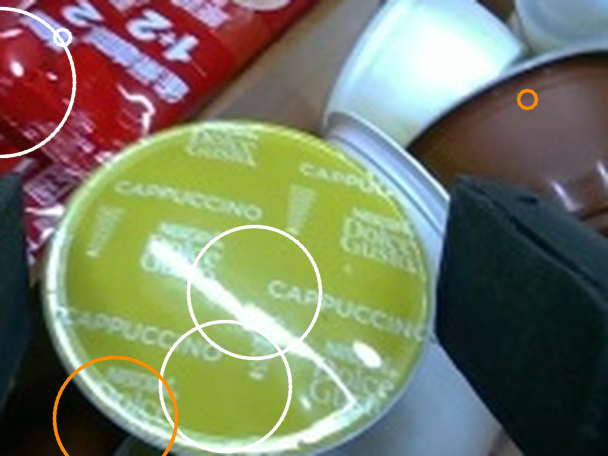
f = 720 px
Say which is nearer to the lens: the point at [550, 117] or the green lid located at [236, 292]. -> The green lid located at [236, 292].
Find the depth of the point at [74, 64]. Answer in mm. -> 115 mm.
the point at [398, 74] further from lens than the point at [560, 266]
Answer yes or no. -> Yes.
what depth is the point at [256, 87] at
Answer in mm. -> 129 mm.
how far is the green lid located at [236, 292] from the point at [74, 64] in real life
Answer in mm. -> 55 mm.
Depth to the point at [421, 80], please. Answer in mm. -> 156 mm.
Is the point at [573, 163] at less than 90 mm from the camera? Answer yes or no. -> No.
